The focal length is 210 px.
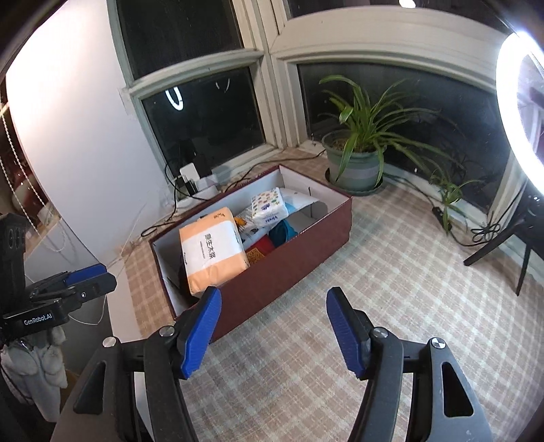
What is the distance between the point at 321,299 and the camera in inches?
12.28

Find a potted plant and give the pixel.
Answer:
[357, 150]

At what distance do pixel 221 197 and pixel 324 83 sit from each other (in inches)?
18.44

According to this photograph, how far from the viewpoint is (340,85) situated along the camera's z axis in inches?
17.94

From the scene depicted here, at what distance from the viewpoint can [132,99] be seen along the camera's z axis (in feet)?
1.10

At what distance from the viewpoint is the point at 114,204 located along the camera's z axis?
1.399ft

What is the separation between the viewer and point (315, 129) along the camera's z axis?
0.65m

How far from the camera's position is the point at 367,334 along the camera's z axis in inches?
2.86

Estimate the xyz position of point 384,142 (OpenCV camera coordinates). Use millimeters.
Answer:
(236, -197, 372)

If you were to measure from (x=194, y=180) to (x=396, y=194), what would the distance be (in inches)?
21.16

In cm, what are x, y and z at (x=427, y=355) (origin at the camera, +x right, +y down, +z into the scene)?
(6.3, 4.9, 5.8)

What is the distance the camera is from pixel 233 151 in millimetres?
669

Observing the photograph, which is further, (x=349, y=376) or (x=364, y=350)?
(x=349, y=376)

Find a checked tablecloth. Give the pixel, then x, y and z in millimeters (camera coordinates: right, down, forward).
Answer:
(391, 289), at (191, 87, 295)

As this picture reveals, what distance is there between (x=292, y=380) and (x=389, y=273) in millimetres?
231

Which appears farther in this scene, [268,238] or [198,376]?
[268,238]

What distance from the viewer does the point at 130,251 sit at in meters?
0.48

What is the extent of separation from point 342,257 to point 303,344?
17.0 centimetres
